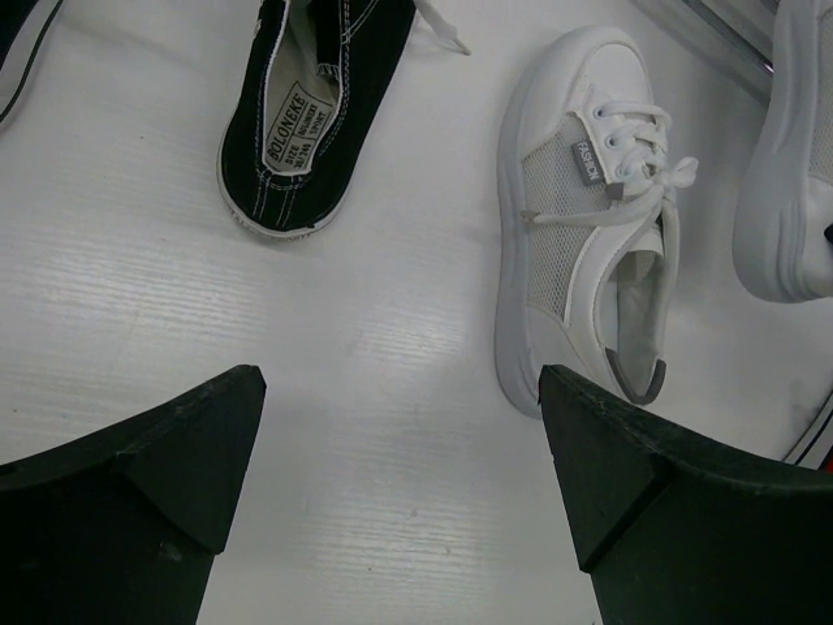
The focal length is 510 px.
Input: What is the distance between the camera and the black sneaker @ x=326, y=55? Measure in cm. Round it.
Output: 24 cm
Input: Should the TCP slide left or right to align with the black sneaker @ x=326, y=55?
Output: Left
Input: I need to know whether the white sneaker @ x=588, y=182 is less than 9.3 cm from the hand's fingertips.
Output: No
